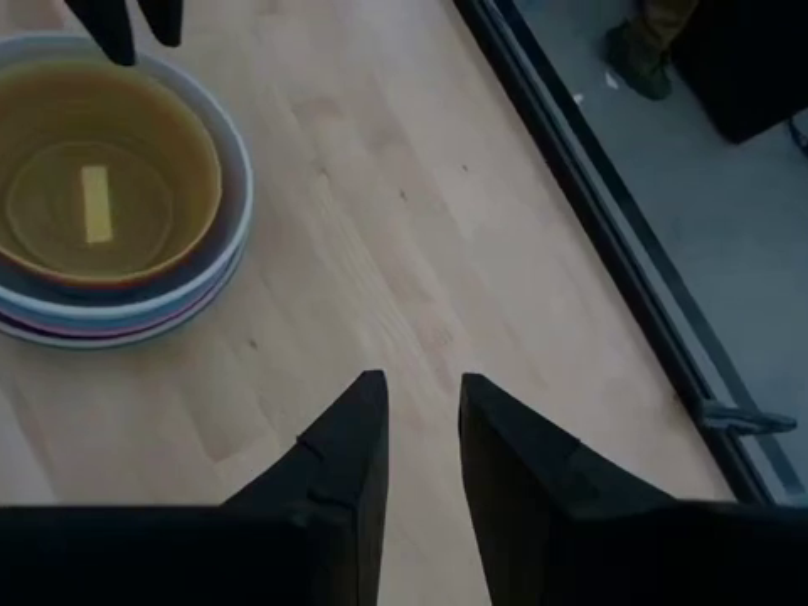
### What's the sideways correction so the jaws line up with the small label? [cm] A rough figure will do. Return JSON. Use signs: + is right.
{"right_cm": -16}

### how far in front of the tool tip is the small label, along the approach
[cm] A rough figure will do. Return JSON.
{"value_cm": 21}

